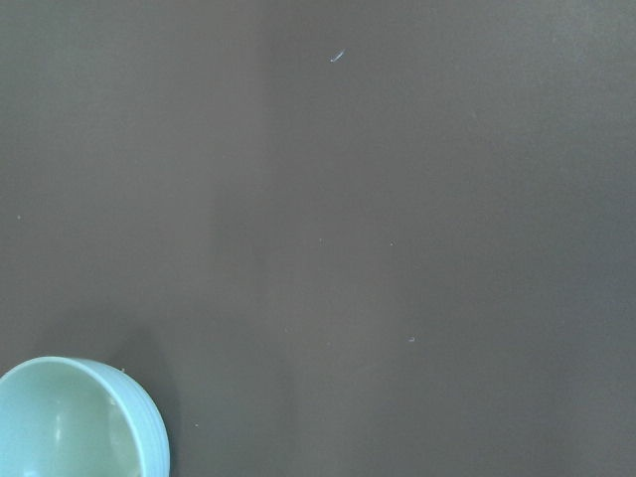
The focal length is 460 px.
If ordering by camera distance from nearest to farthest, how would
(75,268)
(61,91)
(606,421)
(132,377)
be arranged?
1. (606,421)
2. (132,377)
3. (75,268)
4. (61,91)

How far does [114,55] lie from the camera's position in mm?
350

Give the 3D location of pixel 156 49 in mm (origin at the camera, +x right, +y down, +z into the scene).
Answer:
(-120, -138, 338)

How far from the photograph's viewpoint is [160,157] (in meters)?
0.326

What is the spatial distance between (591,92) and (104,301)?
0.334m

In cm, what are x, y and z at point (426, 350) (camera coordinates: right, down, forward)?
(6.0, 6.3, 25.7)

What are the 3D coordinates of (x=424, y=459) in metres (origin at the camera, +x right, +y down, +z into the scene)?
(0.058, 0.122, 0.251)

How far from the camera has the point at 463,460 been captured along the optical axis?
24.5 cm

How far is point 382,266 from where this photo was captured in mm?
269

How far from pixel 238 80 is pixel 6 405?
0.252m

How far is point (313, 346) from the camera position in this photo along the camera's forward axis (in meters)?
0.278

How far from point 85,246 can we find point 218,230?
0.110 m

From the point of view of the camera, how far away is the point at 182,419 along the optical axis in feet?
0.984

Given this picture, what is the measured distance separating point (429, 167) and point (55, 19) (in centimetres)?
32.9

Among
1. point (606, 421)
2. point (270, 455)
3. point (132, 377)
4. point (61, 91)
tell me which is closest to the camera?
point (606, 421)

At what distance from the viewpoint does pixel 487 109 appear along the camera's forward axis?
26.0 cm

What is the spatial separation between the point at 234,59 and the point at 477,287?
218 mm

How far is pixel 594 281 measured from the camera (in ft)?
0.770

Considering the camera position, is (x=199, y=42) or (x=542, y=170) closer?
(x=542, y=170)

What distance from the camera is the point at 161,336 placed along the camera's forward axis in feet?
1.021

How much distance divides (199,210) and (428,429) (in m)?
0.198

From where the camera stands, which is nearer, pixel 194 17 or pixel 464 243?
pixel 464 243

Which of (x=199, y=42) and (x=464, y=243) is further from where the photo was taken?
(x=199, y=42)
